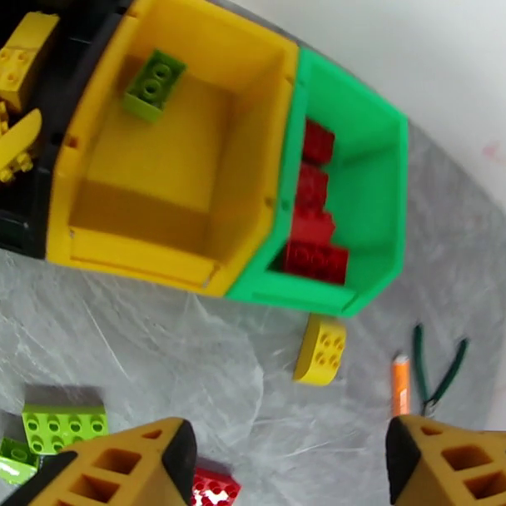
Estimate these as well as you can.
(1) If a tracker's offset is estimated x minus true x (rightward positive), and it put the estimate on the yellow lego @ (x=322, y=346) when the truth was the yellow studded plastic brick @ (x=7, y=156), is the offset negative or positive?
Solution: Positive
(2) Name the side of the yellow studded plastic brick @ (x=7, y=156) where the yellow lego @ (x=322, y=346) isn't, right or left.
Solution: Left
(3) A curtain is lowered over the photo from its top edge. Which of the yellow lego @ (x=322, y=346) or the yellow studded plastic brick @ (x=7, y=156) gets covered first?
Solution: The yellow studded plastic brick
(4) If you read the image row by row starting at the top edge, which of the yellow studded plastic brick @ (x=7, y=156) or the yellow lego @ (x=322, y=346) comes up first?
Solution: The yellow studded plastic brick
